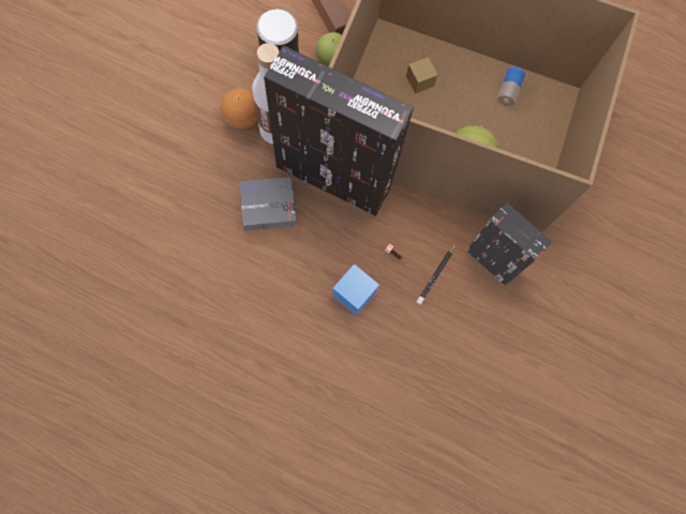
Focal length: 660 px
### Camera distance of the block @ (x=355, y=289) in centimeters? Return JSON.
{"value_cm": 102.0}

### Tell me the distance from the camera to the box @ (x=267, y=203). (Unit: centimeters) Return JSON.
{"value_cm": 107.7}

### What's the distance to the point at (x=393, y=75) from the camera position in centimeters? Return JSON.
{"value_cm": 117.9}

